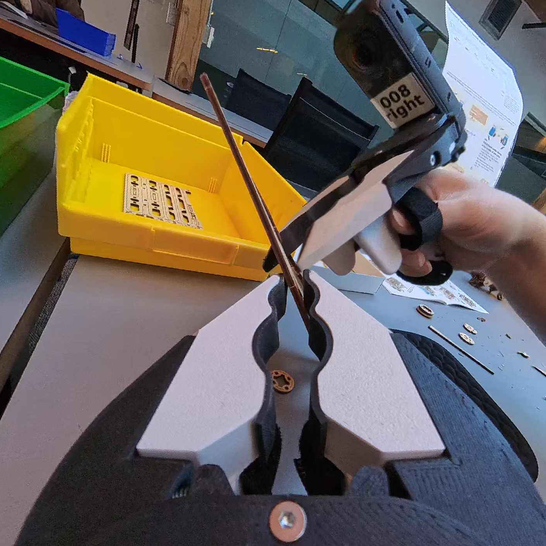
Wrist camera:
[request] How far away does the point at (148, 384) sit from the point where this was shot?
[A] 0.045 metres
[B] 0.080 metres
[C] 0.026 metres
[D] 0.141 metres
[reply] B
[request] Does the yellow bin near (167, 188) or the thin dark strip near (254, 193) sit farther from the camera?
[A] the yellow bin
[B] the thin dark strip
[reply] A
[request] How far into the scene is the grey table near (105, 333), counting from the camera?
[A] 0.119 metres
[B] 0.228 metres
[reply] B
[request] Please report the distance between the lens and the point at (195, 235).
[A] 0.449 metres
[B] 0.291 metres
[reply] B
